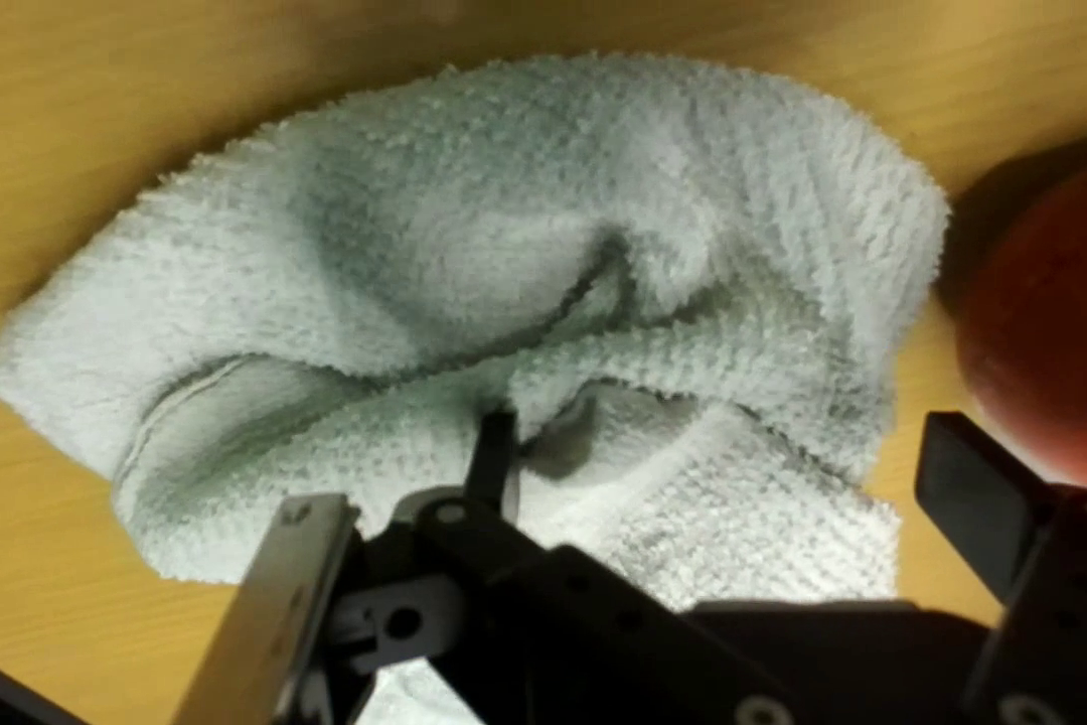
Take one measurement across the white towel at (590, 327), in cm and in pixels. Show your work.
True size ~ 18.8 cm
Edge pixels: (32, 297), (900, 344)
Apparent size = sqrt((900 - 32)**2 + (344 - 297)**2) = 869 px
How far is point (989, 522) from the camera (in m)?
0.134
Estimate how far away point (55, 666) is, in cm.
26.8
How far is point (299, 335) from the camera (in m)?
0.159
